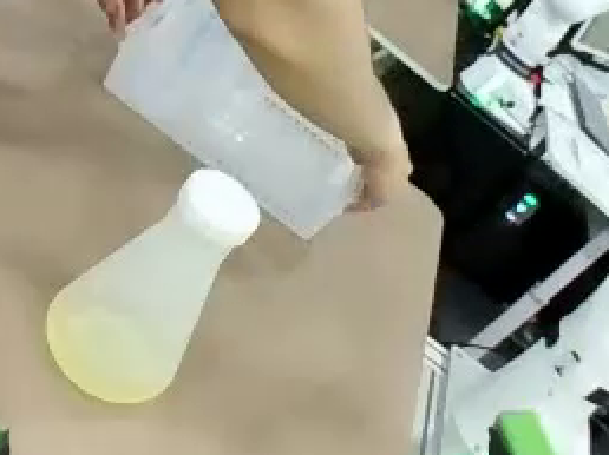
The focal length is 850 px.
### If a person looks straight into the lens, is the white cap seen at (x=218, y=206) on their left side relative to the pale yellow solution?
Yes.

### Tallying items from right to left across the image, does the pale yellow solution get tallied before the white cap seen at (x=218, y=206)?
No.

